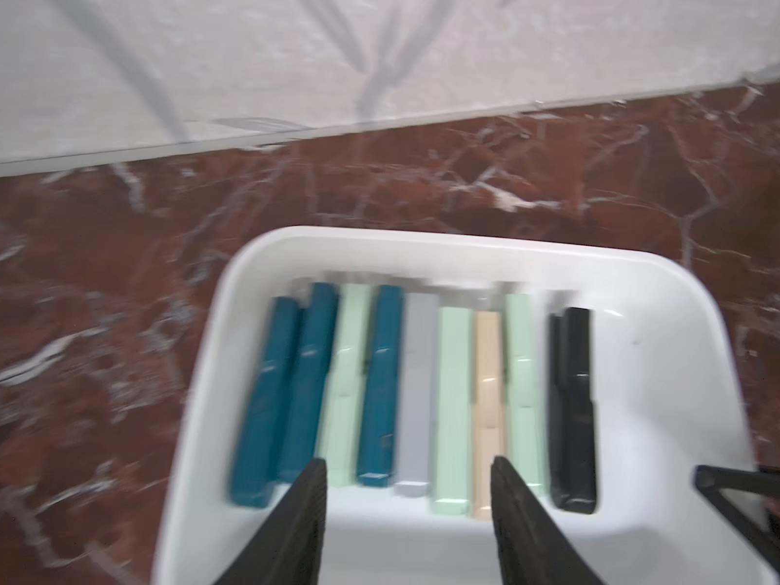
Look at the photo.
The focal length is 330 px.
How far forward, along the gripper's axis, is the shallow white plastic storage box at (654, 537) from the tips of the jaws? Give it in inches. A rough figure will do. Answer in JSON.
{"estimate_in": 3}
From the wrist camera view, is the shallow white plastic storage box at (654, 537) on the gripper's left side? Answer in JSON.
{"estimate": false}
